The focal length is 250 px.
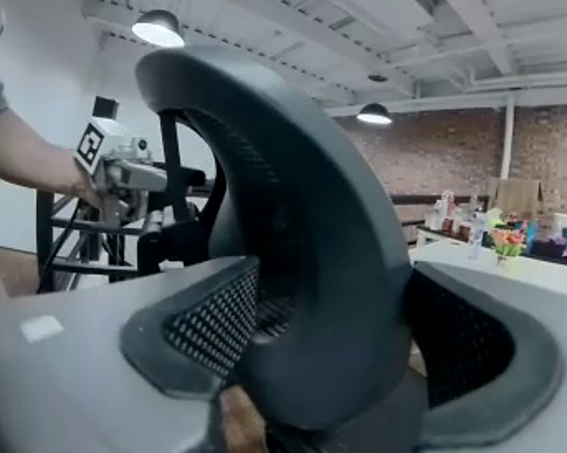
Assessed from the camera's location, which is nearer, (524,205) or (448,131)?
(524,205)

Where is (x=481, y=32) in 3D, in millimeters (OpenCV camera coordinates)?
(1958, -1828, 1463)

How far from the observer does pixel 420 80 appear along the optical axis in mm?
3496

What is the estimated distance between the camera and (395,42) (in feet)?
7.992

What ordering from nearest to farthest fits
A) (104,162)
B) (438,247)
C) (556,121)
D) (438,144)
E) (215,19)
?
(104,162) < (438,247) < (556,121) < (215,19) < (438,144)

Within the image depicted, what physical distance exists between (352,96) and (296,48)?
225.5 centimetres

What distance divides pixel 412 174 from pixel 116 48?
6509 mm

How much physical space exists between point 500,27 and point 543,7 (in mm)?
571

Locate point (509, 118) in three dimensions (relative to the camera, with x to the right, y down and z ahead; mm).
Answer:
(3088, -1286, 2320)

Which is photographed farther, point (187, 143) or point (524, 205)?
point (187, 143)

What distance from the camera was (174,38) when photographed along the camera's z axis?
5.781ft

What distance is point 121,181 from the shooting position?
0.323 meters

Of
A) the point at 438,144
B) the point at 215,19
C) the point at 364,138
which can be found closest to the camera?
the point at 215,19

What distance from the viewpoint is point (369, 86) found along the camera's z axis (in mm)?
4492

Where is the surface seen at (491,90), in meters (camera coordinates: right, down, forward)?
(2.991, -1.794, 2.426)

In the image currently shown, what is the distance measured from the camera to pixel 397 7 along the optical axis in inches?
57.25

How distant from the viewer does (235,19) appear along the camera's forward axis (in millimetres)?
2759

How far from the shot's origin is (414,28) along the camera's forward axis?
1693 mm

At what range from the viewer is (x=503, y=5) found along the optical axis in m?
1.140

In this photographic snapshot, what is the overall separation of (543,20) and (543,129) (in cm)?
153.3

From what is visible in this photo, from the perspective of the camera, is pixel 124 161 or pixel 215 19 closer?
pixel 124 161

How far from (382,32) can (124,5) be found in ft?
12.810

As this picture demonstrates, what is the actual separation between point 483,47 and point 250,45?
3.637 metres
